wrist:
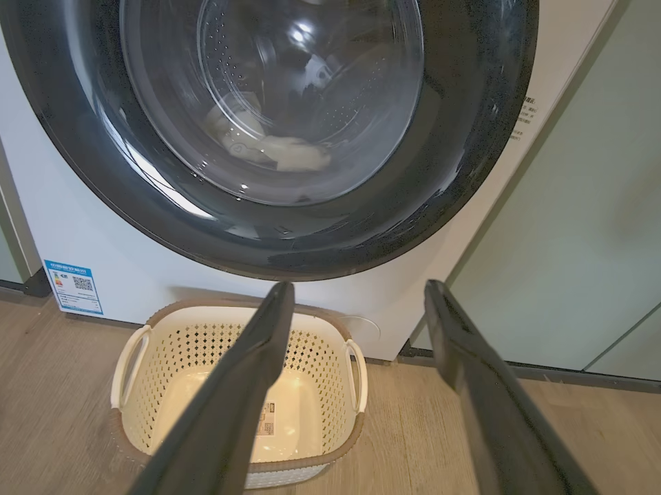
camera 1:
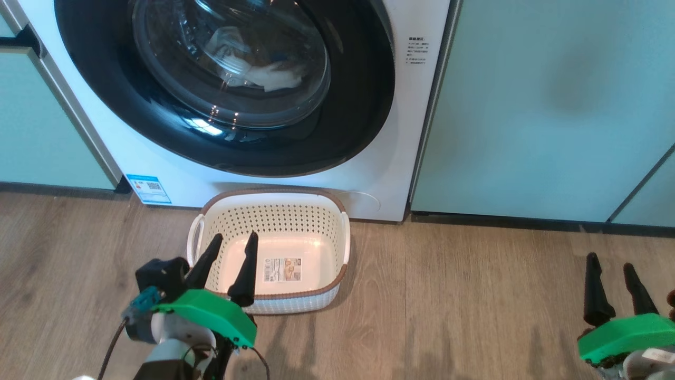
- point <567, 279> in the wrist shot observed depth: 51 cm.
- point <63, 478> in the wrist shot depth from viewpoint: 45 cm.
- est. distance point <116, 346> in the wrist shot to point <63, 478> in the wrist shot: 21 cm.
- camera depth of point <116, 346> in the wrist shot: 61 cm.
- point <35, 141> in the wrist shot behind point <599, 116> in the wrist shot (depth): 5 cm.
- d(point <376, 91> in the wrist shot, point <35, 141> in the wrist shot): 39 cm.
